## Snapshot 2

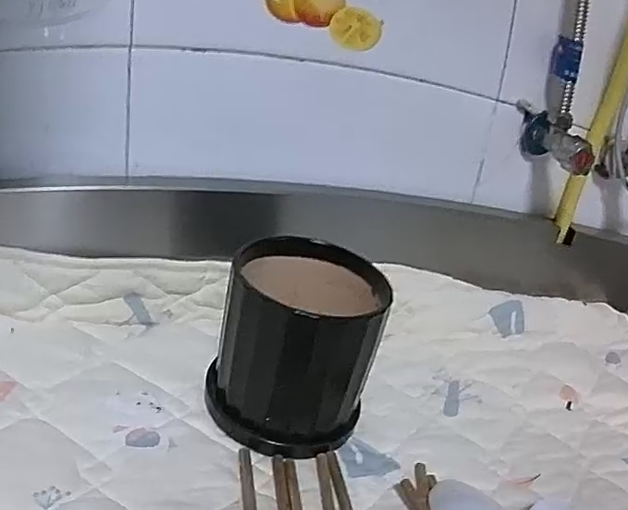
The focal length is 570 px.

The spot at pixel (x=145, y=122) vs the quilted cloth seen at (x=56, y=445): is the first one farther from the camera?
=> Yes.
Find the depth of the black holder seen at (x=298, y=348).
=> Around 32.6cm.
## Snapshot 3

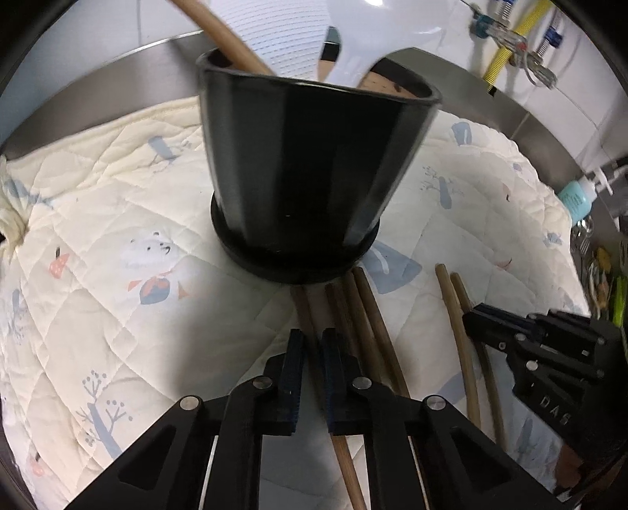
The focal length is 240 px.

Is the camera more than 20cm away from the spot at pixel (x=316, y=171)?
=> No.
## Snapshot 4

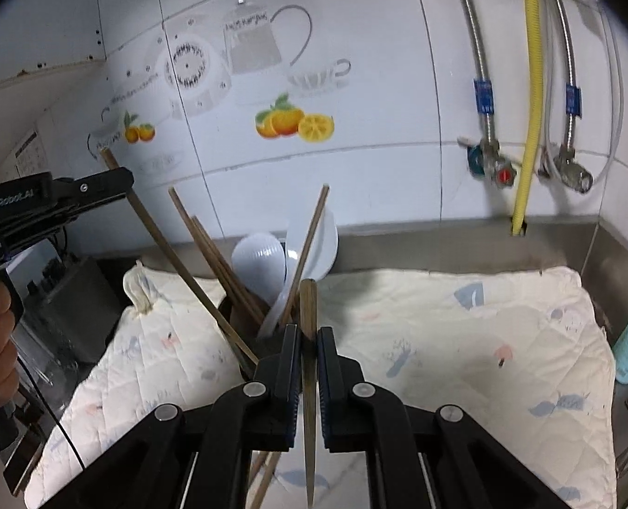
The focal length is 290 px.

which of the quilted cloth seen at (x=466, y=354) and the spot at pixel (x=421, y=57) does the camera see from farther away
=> The quilted cloth seen at (x=466, y=354).
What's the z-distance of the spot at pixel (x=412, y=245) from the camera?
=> Around 37.3cm.
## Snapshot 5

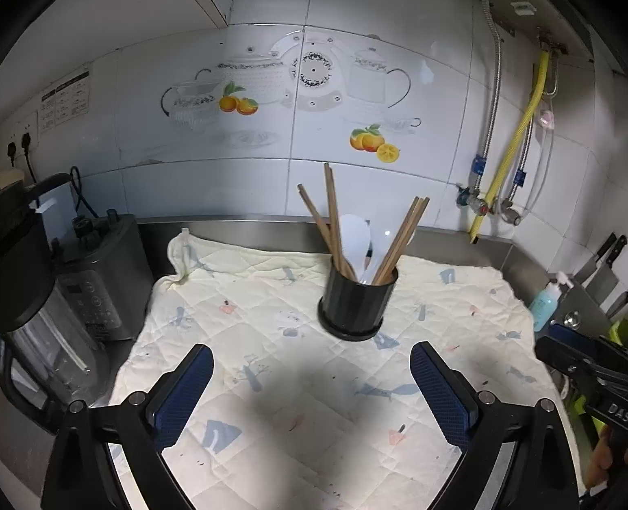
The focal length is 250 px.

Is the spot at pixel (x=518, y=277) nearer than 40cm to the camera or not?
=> No.
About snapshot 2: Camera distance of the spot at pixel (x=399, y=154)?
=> Around 51.7cm.
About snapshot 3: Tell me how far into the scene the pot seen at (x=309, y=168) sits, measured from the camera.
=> Around 7.3cm.
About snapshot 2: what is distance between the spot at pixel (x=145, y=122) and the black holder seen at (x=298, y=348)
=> Around 22.6cm.
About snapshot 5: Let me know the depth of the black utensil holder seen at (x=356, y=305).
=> Around 33.9cm.
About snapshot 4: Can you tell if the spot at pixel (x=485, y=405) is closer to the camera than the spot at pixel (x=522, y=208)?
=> Yes.
